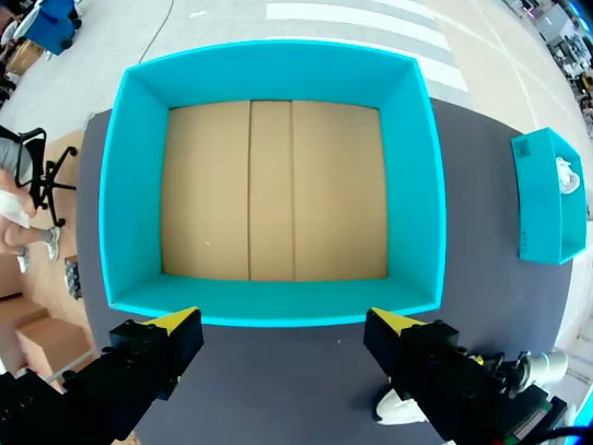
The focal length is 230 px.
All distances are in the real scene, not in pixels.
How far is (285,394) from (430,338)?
38.9 centimetres

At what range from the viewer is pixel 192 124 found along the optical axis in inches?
12.69

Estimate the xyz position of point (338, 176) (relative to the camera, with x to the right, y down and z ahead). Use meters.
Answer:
(0.063, -0.068, 0.336)

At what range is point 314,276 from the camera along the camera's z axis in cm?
33.2

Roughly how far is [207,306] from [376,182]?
0.957 ft

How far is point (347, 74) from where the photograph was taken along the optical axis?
257 mm

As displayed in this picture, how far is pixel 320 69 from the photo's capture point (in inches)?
9.81

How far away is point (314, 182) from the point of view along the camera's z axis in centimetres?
33.4

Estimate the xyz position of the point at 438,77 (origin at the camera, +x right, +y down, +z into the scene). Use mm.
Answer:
(441, -444, 507)

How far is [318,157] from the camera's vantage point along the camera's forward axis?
334mm

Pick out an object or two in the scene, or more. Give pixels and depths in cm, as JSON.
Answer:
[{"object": "box", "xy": [278, 301], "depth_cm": 24.7}]

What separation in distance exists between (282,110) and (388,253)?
0.903 ft

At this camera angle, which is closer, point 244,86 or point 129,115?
point 129,115

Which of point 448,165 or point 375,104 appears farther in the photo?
point 448,165

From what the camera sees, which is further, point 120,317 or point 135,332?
point 120,317

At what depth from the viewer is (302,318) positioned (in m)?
0.199

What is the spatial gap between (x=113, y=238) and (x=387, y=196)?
1.250 ft

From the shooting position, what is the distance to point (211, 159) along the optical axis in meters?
0.325
